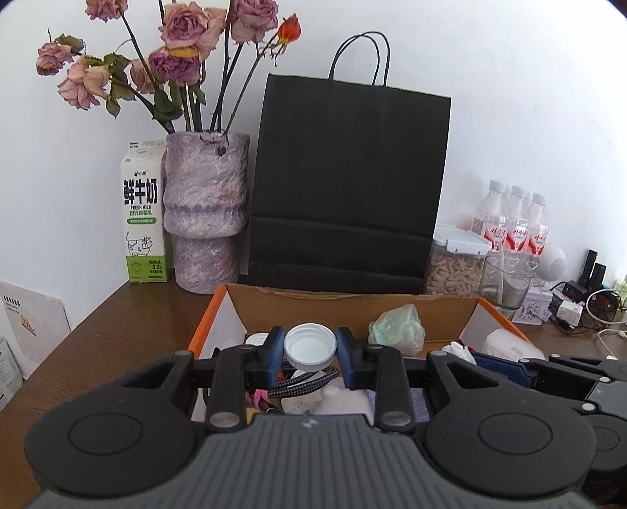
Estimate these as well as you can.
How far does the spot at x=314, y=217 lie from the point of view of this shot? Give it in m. 0.392
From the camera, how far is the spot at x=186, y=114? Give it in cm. 32.5
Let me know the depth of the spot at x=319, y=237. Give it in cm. 40.0
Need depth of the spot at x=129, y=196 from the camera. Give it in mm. 385
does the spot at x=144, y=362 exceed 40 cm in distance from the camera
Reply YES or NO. NO
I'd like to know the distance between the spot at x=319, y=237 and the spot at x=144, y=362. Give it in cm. 27.6
